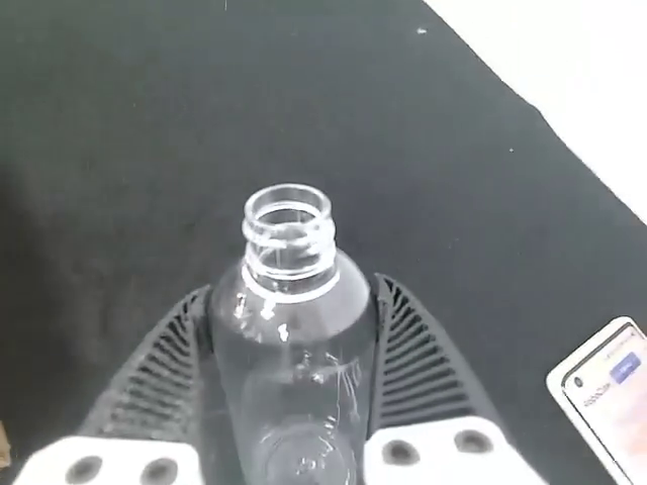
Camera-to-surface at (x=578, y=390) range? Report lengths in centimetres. ~23.5 cm
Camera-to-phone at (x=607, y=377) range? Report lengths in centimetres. ~24.2 cm
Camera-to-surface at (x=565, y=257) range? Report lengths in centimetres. ~27.5 cm
